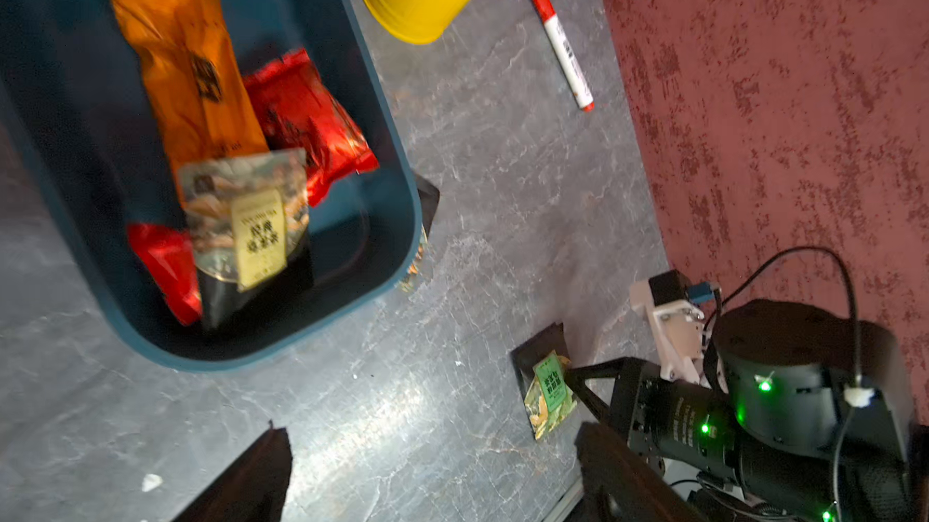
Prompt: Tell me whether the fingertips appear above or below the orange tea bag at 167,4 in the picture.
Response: below

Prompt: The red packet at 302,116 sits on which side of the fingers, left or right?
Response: left

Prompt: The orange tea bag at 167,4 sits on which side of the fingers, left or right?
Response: left

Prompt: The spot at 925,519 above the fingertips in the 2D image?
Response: nope

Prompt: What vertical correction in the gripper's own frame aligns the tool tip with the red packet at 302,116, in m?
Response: up: 0.056

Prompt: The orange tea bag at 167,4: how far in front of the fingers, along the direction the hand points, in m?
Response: 0.171

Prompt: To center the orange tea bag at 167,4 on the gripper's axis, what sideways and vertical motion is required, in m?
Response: left: 0.150 / up: 0.112

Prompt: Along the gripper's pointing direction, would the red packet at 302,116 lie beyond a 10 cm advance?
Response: yep

